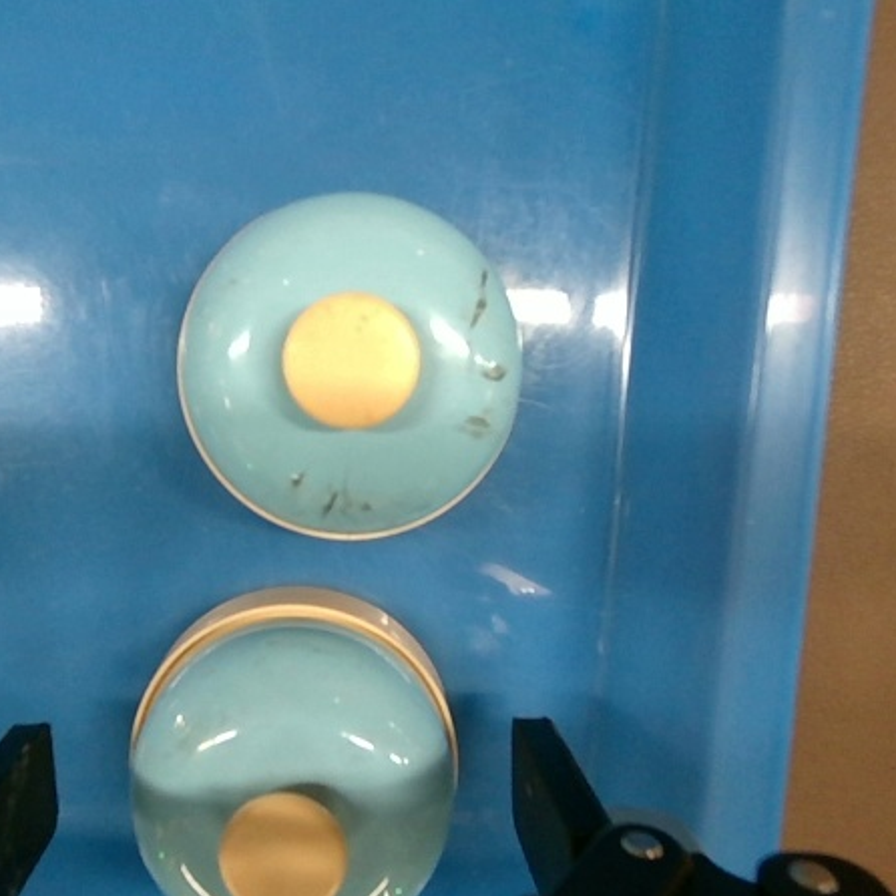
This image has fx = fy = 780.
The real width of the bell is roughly 56 millimetres.
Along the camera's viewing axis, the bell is 113 millimetres out.
